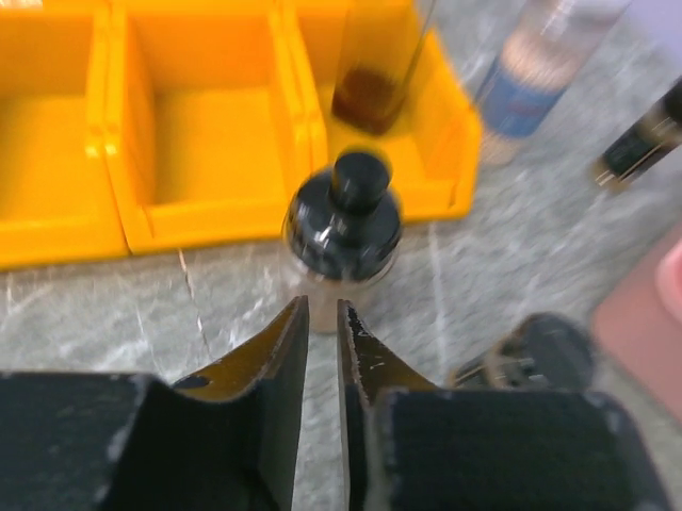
Q1. Relative to the gripper, is the small dark bottle located at [654, 135] on the left? Write 1 for yes and 0 for no.
A1. 0

Q2. How far is the black-capped bottle located at [342, 233] in front of your fingers, counting only the direction they point? Answer in cm. Round it.
A2. 5

Q3. Does the hand's line of travel pass the black-capped bottle located at [342, 233] at a distance of 4 cm or less? Write 1 for yes and 0 for no.
A3. 1

Q4. How far does the hand need to go straight ahead to be even with the small dark bottle located at [654, 135]? Answer in cm. Round it.
A4. 21

